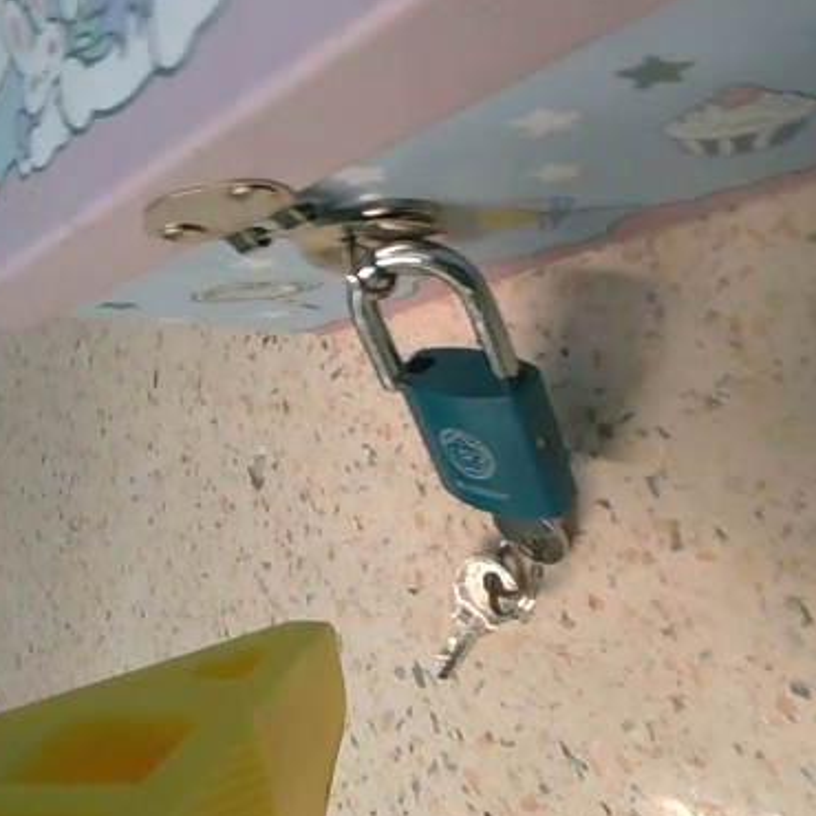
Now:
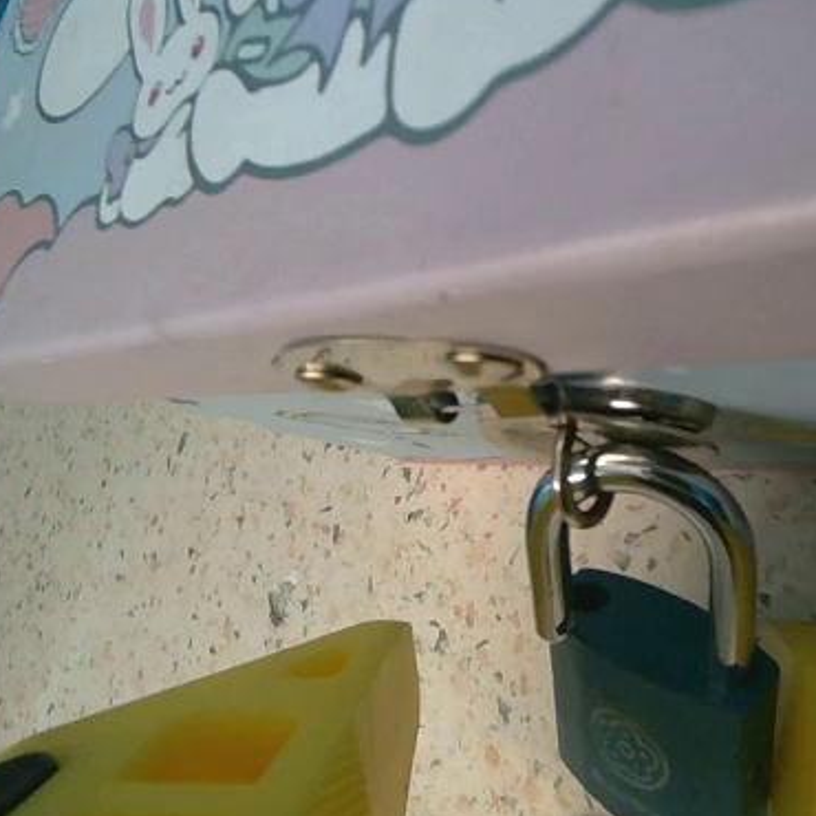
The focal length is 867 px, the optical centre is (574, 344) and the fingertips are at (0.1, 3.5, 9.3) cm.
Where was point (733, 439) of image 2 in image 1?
[485, 235]
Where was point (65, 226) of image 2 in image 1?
[0, 185]
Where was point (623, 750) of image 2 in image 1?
[464, 456]
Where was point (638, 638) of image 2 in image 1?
[453, 379]
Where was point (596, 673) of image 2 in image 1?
[432, 406]
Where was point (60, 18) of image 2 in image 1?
out of view
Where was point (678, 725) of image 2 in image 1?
[484, 423]
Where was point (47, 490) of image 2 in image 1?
[59, 452]
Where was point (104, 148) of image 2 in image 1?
[12, 128]
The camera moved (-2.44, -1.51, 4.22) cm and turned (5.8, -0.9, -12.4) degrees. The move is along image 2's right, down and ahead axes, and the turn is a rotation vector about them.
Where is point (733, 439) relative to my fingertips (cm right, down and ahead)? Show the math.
In image 1: (485, 235)
Lens distortion: small
Corrected for the turn = (485, 235) rotated by (-5.8, 0.9, 12.4) degrees = (515, 308)
Disparity in x = 515 - 733 = -218 px
Pixels from centre = 515 - 574 = -59 px
Depth = (focal length * move right - pixels from centre * move ahead) / disparity = (867 * (-2.44) - (-59) * 4.22) / (-218) = (-2115.48 - (-248.98)) / (-218) = -1866.5 / (-218) = 8.6 cm
Right of the camera = (x - centre x) * depth / focal length = (733 - 574) * 8.6 / 867 = 1.6 cm
Down from the camera = (y - centre y) * depth / focal length = (439 - 344) * 8.6 / 867 = 0.9 cm
Offset = (right, down, depth) - fingertips = (1.6, 0.9, 8.6) - (0.1, 3.5, 9.3) = (1.5, -2.6, -0.7) cm
Between the fingers? no
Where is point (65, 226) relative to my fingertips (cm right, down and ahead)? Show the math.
In image 1: (0, 185)
Lens distortion: small
Corrected for the turn = (0, 185) rotated by (-5.8, 0.9, 12.4) degrees = (67, 161)
Disparity in y = 161 - 226 = -65 px
Pixels from centre = 161 - 344 = -183 px
Depth = (focal length * move down - pixels from centre * move ahead) / disparity = (867 * (-1.51) - (-183) * 4.22) / (-65) = (-1309.17 - (-772.26)) / (-65) = -536.91 / (-65) = 8.3 cm
Right of the camera = (x - centre x) * depth / focal length = (65 - 574) * 8.3 / 867 = -4.9 cm
Down from the camera = (y - centre y) * depth / focal length = (226 - 344) * 8.3 / 867 = -1.1 cm
Offset = (right, down, depth) - fingertips = (-4.9, -1.1, 8.3) - (0.1, 3.5, 9.3) = (-5.0, -4.6, -1.0) cm
Between the fingers? no
